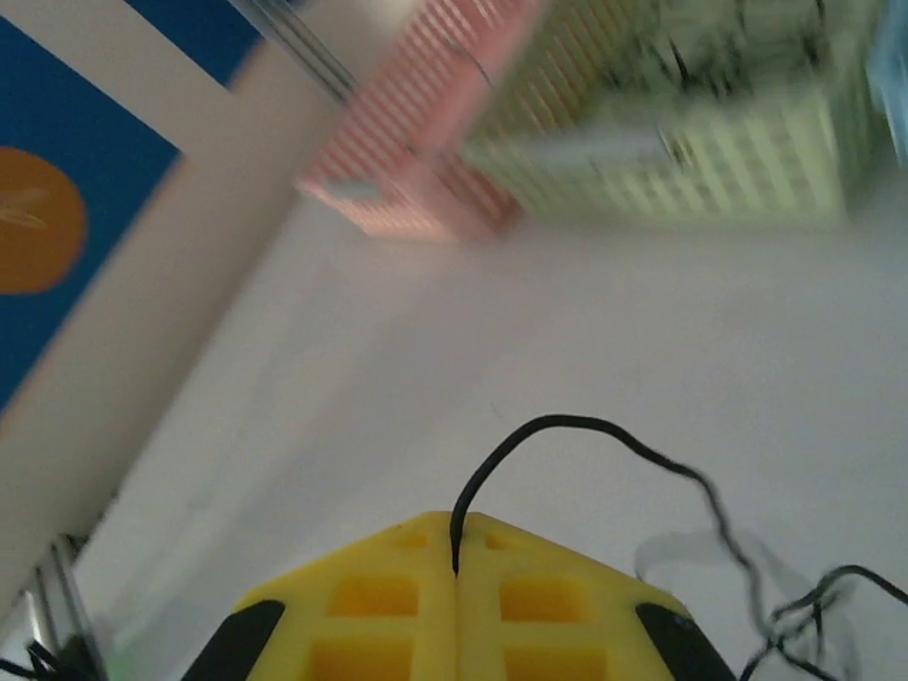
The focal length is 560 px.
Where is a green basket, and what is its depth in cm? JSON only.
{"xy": [593, 135], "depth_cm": 27.1}
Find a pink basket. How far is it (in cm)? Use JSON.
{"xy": [430, 78], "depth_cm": 57.6}
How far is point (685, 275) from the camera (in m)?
0.297
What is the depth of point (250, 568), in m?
0.411
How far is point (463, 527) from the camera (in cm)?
8.4
